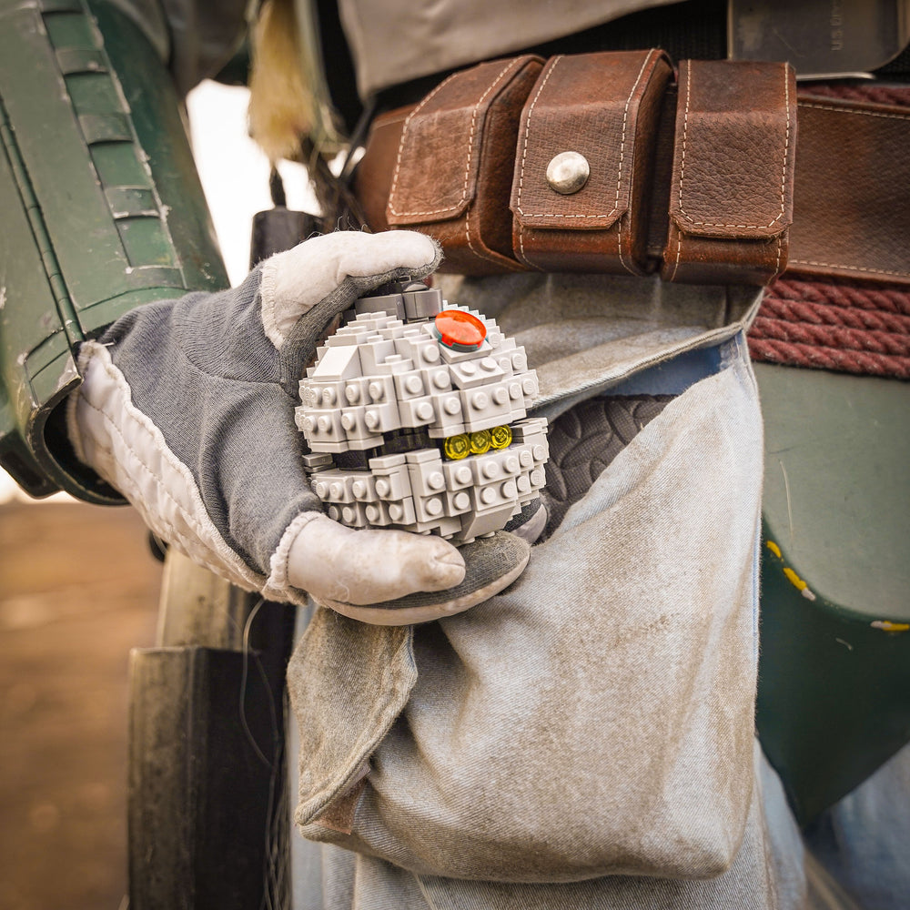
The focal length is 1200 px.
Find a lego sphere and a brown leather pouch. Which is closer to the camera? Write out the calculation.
Lego sphere: at (421, 420), depth ≈ 34.0 cm
Brown leather pouch: at (599, 146), depth ≈ 40.9 cm
Compare the depths: 34.0 < 40.9
Answer: lego sphere
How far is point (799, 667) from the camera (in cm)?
45.4
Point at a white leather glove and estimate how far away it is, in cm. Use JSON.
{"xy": [246, 439], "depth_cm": 37.5}
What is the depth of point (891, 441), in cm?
43.8
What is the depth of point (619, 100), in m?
0.410
